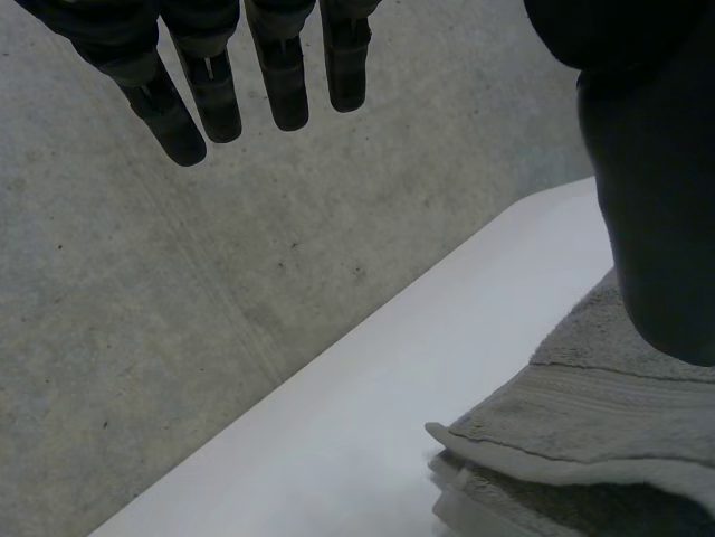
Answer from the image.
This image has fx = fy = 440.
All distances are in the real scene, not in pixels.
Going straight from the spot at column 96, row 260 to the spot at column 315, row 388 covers 327 mm.
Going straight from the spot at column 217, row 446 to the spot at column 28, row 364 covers 244 mm.
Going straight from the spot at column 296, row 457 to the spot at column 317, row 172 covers 452 mm.
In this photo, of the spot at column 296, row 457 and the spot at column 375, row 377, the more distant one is the spot at column 375, row 377.
